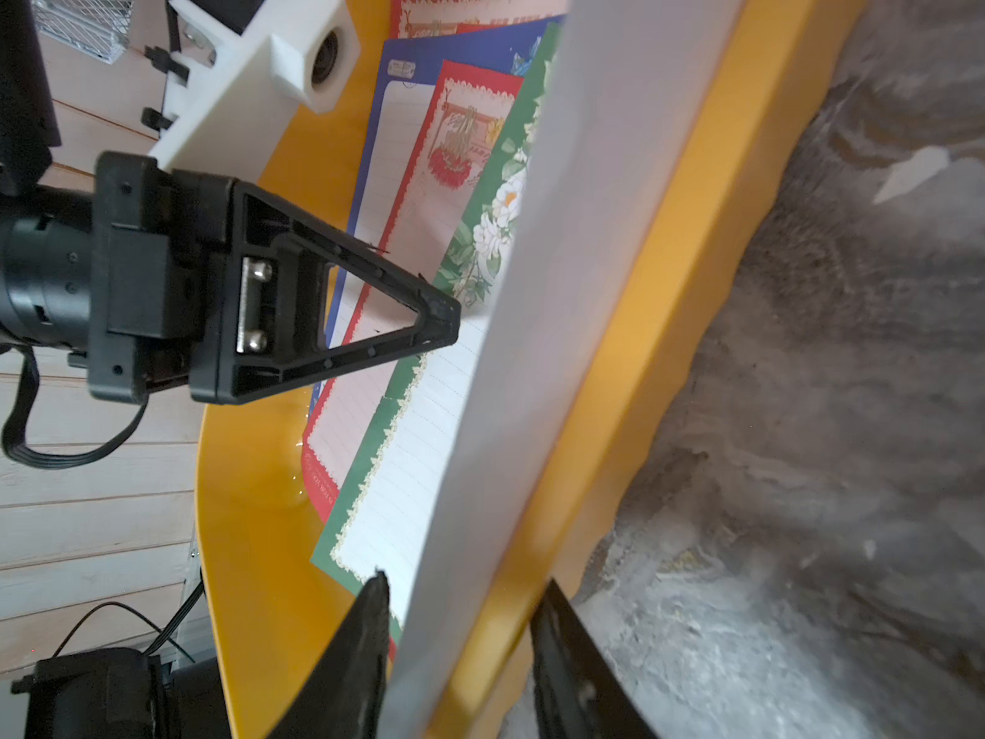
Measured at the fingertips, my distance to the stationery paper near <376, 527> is 10cm.
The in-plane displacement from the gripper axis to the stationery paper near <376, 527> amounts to 4cm to the left and 6cm down.
